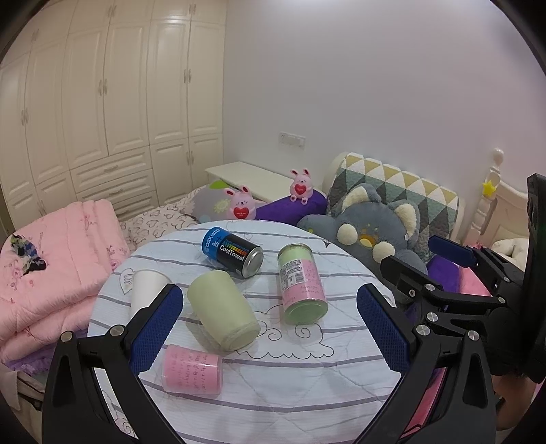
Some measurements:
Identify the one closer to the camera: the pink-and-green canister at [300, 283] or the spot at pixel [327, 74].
The pink-and-green canister at [300, 283]
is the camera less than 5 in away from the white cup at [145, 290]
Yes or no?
No
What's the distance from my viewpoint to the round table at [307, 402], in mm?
189 mm
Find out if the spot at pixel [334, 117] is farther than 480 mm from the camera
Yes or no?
Yes
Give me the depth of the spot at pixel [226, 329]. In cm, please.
23.7 cm
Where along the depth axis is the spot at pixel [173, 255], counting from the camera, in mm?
424 mm
